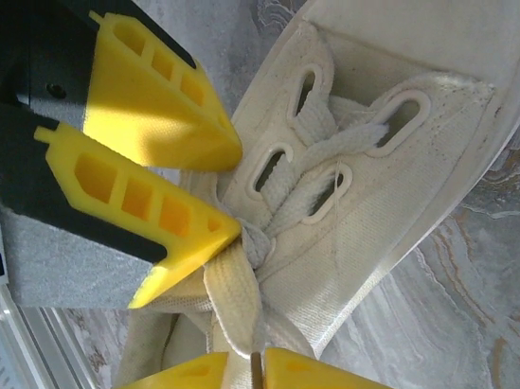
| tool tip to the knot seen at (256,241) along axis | 37 mm |
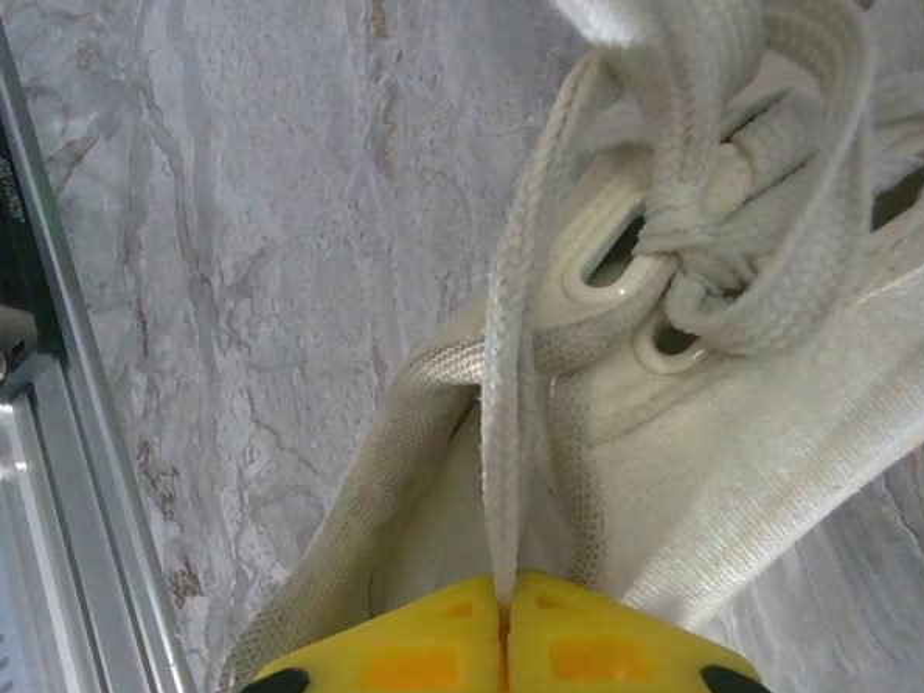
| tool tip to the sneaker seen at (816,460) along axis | 8 mm |
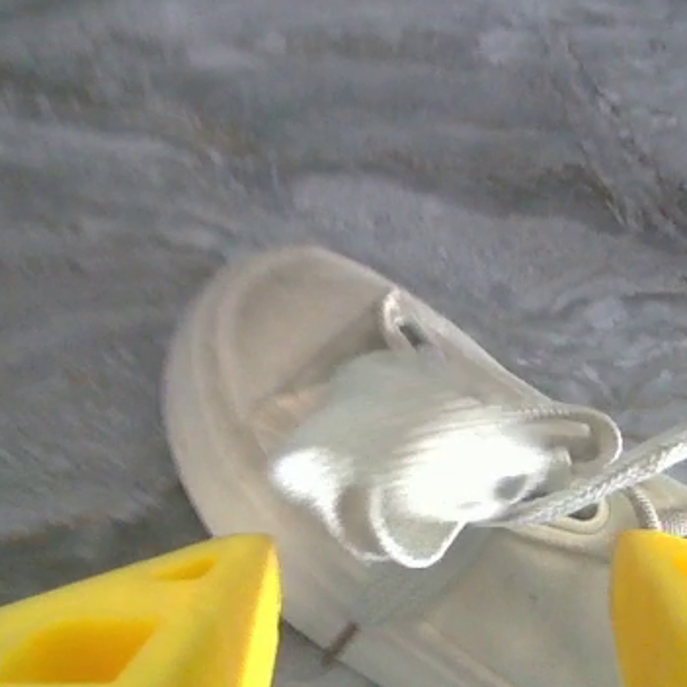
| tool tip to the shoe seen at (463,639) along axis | 66 mm |
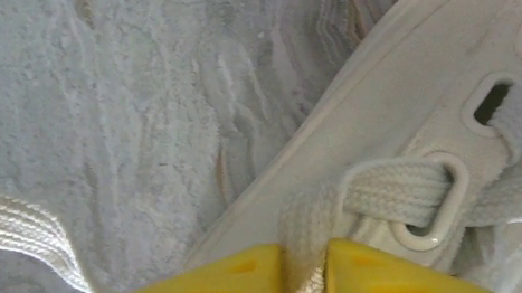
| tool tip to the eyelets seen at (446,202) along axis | 8 mm |
